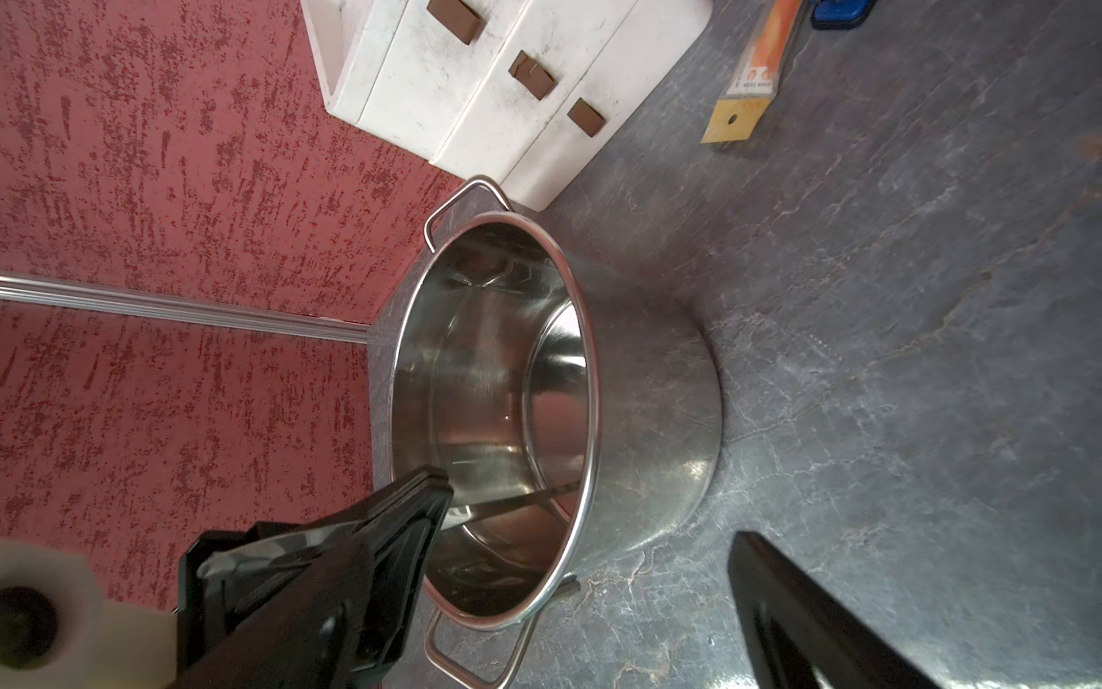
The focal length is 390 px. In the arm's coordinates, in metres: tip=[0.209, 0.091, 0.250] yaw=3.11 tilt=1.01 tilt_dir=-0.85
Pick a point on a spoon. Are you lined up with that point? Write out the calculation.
Spoon: at (518, 500)
Where the gripper would land if lowered vertically: (821, 475)
Offset right in the image ≈ -0.258 m
Offset up in the image ≈ -0.043 m
Image right, in the arm's axes = (cos(yaw), sin(yaw)) = (cos(3.11), sin(3.11)) = (-1.000, 0.032)
Image up, in the arm's axes = (-sin(yaw), cos(yaw)) = (-0.032, -1.000)
Move = offset right × image right + offset up × image up = -0.258 × (-1.000, 0.032) + (-0.043) × (-0.032, -1.000) = (0.259, 0.035) m
New position = tip + move = (0.209, 0.091) + (0.259, 0.035) = (0.468, 0.126) m
Distance to move = √(0.259² + 0.035²) = 0.261 m
Lined up (within 0.02 m)? 0.261 ≥ 0.02, so no
